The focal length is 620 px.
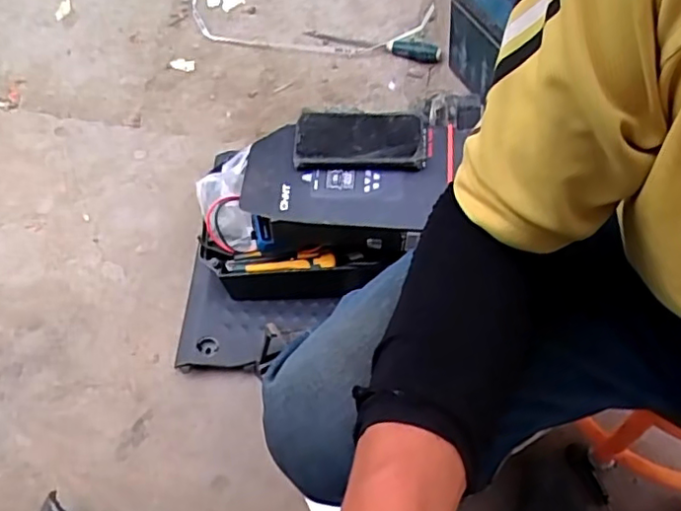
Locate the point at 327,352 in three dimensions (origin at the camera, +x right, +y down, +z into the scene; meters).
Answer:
(-0.009, 0.062, 0.398)

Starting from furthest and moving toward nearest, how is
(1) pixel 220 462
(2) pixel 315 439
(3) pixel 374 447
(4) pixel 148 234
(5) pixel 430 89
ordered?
(5) pixel 430 89, (4) pixel 148 234, (1) pixel 220 462, (2) pixel 315 439, (3) pixel 374 447

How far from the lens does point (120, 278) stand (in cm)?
95.6

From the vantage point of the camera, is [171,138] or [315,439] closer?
[315,439]

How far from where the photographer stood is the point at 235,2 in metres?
1.268

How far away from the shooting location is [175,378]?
2.851 feet

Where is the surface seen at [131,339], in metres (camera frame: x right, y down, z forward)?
(-0.305, 0.123, 0.909)

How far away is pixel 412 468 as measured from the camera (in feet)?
0.969

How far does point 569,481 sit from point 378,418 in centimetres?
54.4

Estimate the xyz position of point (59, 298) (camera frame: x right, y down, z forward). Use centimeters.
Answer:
(-42.8, 6.5, 94.7)

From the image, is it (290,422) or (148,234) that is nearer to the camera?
(290,422)

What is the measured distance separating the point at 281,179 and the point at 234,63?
49.5 centimetres

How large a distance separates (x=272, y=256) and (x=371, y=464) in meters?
0.564

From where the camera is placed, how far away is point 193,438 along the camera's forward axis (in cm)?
83.2

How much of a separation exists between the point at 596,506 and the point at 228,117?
0.839 meters

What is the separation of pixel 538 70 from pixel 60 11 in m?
1.179

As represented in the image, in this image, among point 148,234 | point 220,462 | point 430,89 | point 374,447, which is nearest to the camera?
point 374,447

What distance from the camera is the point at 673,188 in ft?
0.938

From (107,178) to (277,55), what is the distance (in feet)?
1.298

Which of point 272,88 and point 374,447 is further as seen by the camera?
point 272,88

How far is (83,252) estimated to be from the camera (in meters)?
0.975

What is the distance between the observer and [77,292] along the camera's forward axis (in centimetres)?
94.8

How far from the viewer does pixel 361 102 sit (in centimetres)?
111.3
